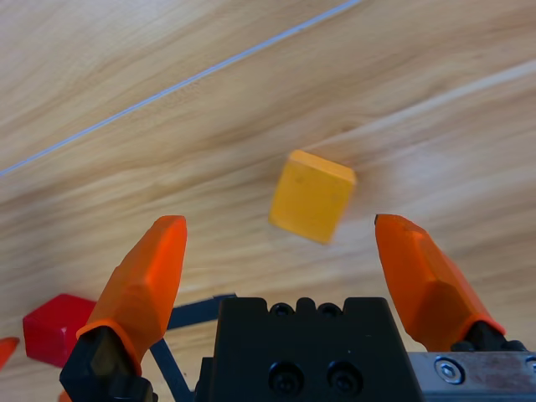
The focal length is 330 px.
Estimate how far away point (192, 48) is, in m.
0.21
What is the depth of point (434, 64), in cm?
18.1
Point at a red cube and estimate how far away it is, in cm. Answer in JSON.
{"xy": [55, 330], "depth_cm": 25.3}
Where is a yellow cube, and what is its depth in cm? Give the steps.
Pixel: (312, 196)
Edges: (277, 183), (344, 209)
Apparent size = sqrt((344 - 277)**2 + (209 - 183)**2) = 72 px
Physical size ~ 3.8 cm
Distance = focal length * physical size / apparent size = 330 * 3.8 / 72 = 17.4 cm
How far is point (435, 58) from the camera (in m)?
0.18
